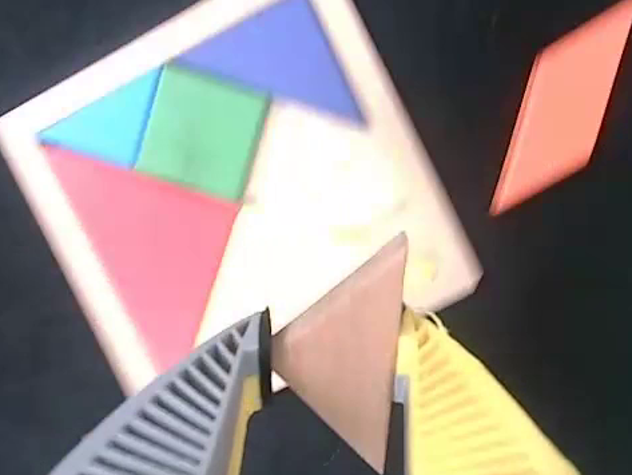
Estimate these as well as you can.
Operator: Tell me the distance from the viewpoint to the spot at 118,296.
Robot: The spot at 118,296 sits about 20.8 centimetres away.
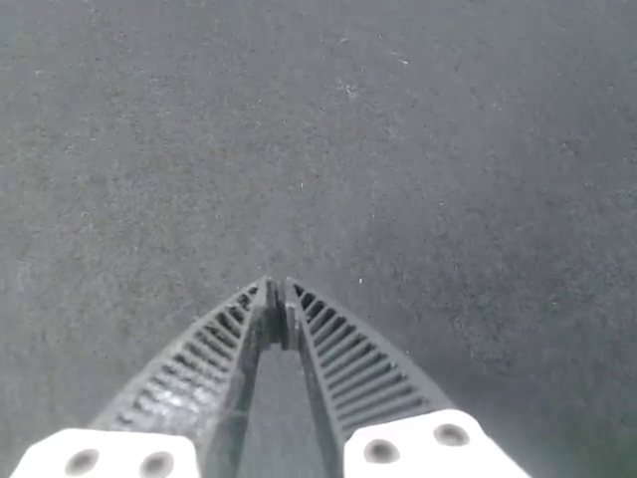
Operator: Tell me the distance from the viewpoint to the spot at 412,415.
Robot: The spot at 412,415 sits about 8.4 centimetres away.
